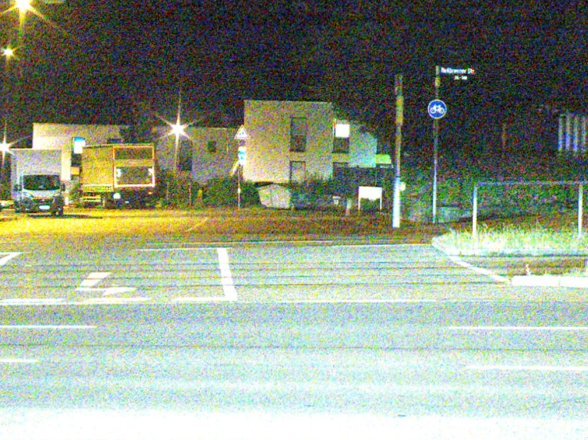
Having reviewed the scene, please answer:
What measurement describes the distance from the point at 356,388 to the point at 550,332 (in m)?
4.55

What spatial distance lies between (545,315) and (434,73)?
38013mm

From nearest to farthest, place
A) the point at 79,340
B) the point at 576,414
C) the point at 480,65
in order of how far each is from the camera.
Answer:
the point at 576,414 → the point at 79,340 → the point at 480,65

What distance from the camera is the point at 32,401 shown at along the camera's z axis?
14920mm

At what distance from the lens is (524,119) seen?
197ft

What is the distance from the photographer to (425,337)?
1941 centimetres

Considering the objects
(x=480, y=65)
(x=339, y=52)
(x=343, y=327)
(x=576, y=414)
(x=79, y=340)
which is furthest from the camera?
(x=339, y=52)

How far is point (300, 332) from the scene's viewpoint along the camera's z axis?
20065 millimetres

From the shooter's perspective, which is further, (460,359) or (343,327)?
(343,327)

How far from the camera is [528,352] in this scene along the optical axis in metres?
18.4

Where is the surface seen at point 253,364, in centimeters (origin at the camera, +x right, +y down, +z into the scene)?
(-29, 102, 1730)

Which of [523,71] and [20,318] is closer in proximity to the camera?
[20,318]

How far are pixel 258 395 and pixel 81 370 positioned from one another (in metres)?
1.79

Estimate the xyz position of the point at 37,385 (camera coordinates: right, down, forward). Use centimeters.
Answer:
(-167, 107, 1582)

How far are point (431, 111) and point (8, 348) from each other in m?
42.3

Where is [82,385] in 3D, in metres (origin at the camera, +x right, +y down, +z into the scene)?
(-1.37, 1.07, 15.75)

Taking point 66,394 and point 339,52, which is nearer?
point 66,394

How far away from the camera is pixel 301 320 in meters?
21.4

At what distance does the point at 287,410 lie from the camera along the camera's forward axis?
47.7 feet

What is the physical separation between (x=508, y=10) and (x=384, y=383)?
139ft

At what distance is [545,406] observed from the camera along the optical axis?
48.7 feet

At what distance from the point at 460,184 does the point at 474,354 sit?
4065cm

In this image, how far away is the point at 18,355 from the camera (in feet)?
58.8
